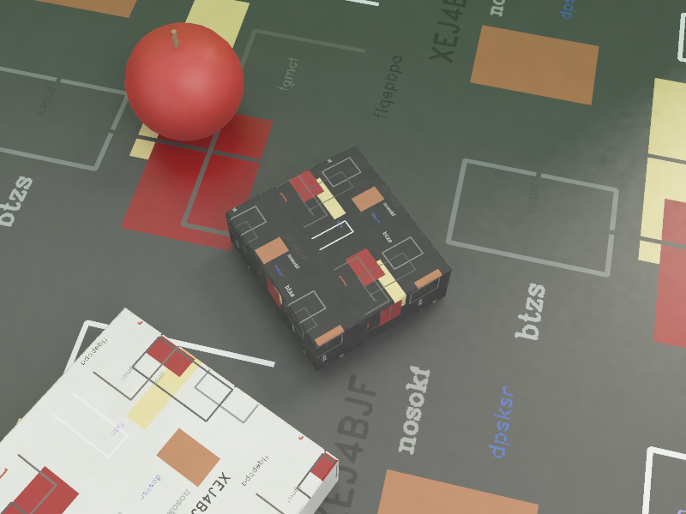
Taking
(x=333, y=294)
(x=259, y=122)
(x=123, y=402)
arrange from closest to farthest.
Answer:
(x=123, y=402) → (x=333, y=294) → (x=259, y=122)

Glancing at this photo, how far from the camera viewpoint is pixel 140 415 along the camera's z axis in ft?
1.26

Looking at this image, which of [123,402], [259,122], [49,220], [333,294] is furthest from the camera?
[259,122]

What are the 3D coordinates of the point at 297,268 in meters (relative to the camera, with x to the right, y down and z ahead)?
(-0.021, 0.005, 0.424)

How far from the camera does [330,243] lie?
430mm

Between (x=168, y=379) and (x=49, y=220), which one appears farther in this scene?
(x=49, y=220)

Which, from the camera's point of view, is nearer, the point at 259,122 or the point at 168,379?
the point at 168,379

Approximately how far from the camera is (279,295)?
1.372 ft

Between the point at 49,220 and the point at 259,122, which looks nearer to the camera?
the point at 49,220

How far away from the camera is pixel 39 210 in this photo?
1.546ft

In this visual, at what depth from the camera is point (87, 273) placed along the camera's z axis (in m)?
0.45

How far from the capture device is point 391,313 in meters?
0.42

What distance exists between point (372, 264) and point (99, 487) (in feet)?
0.50

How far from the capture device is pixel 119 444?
380mm

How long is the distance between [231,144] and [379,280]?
0.415 ft

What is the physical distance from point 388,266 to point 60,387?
15.4 cm

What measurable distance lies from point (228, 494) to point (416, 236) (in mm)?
146

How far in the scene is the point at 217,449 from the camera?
0.38 meters

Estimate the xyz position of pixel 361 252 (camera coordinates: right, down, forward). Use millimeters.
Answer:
(9, -2, 428)

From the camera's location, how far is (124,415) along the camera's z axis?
0.39 meters

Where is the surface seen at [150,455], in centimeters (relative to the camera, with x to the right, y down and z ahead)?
(-7.9, 8.2, 37.7)

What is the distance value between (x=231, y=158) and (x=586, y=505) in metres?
0.25

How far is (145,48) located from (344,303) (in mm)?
164
